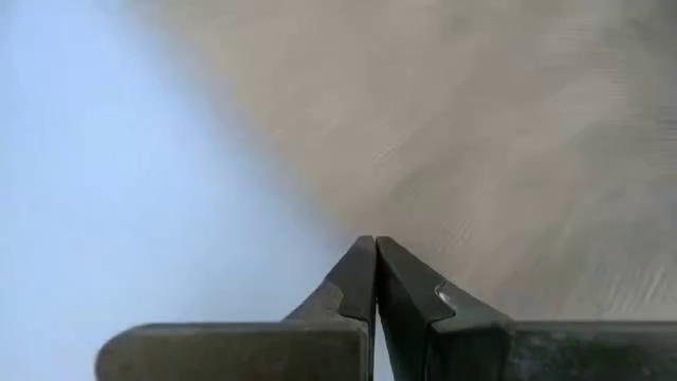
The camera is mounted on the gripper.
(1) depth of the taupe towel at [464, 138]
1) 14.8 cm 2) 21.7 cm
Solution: 1) 14.8 cm
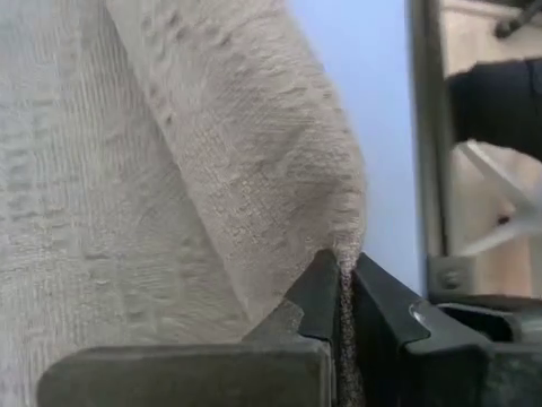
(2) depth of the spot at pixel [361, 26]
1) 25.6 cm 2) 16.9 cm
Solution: 2) 16.9 cm
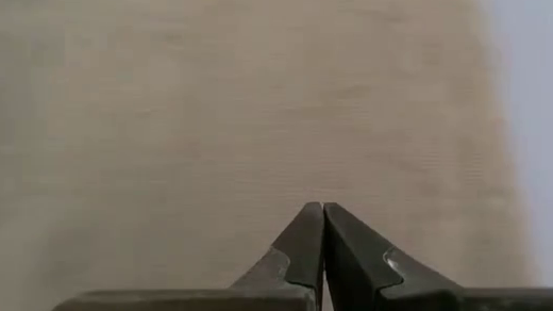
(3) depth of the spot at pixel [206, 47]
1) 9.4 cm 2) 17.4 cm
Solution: 2) 17.4 cm
